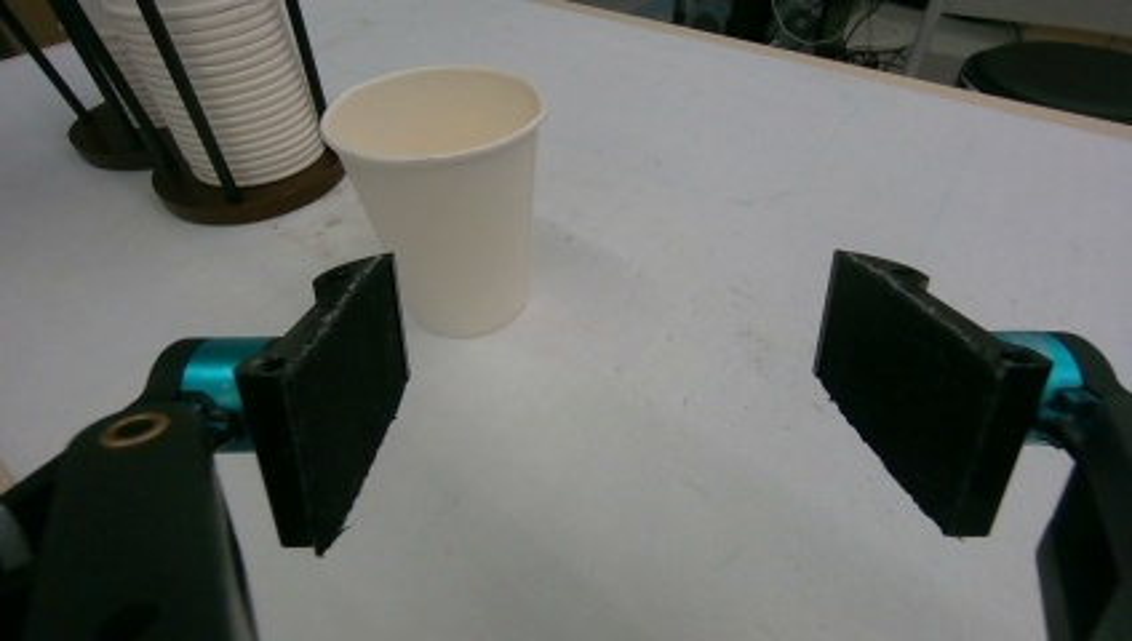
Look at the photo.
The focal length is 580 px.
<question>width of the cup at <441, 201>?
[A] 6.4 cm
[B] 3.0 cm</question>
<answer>A</answer>
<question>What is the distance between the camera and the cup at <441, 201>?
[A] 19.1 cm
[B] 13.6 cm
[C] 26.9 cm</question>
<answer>A</answer>
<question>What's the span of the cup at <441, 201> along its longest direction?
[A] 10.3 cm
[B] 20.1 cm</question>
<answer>A</answer>
